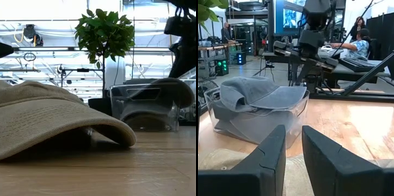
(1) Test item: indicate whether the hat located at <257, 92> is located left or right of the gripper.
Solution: left
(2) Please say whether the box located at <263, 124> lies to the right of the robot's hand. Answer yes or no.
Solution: no
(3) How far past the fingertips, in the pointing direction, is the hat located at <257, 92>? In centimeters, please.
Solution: 32.1
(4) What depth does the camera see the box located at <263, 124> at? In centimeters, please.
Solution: 37.8
